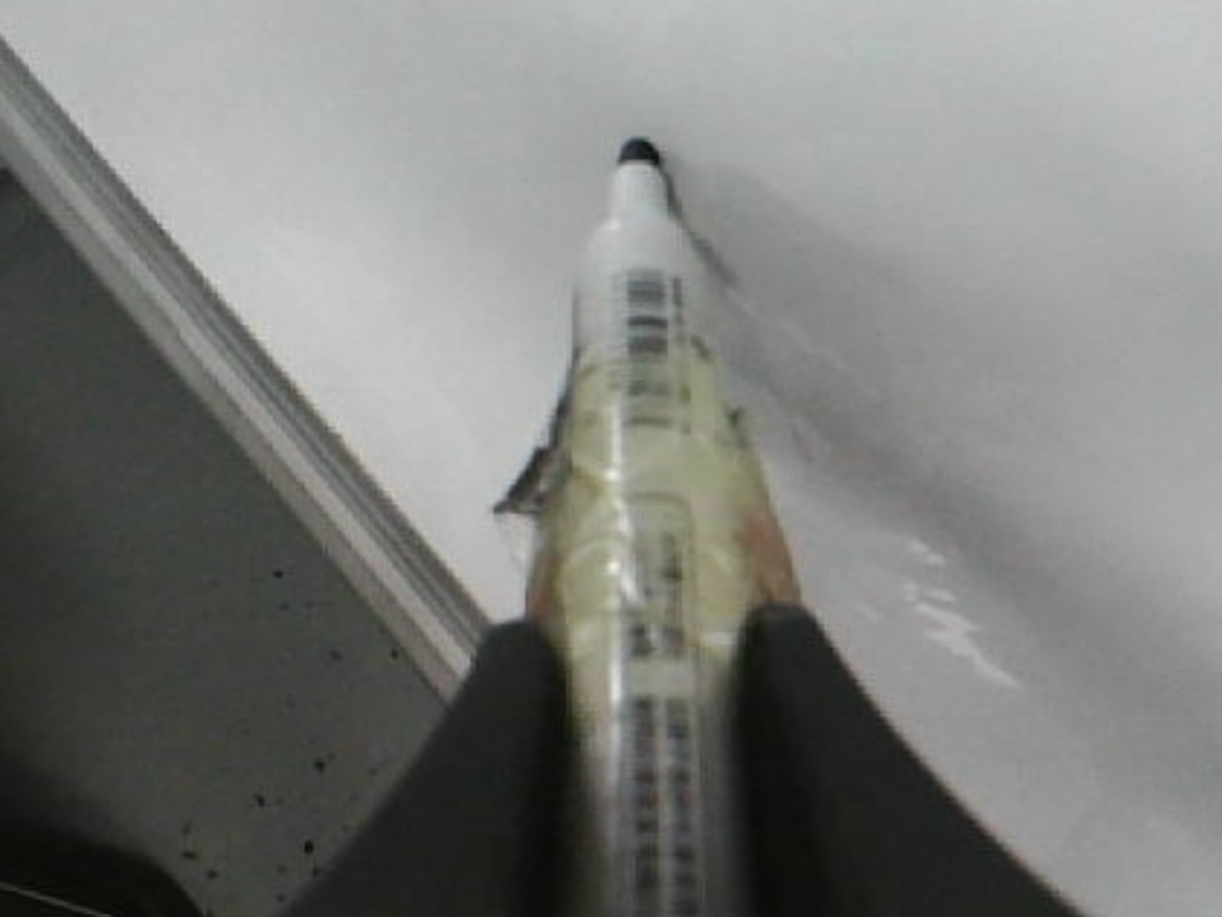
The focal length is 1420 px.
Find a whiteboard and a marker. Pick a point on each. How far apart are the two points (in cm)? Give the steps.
Whiteboard: pixel (1087, 36), depth ~ 12.9 cm
Marker: pixel (660, 549), depth ~ 11.5 cm
Difference across the image ~ 5.9 cm
Depth difference = 12.9 - 11.5 = 1.4 cm
Distance = sqrt(difference across the image**2 + depth difference**2) = sqrt(5.9**2 + 1.4**2) = 6.1 cm
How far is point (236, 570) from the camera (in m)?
1.079
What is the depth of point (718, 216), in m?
0.167
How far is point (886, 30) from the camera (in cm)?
14.3
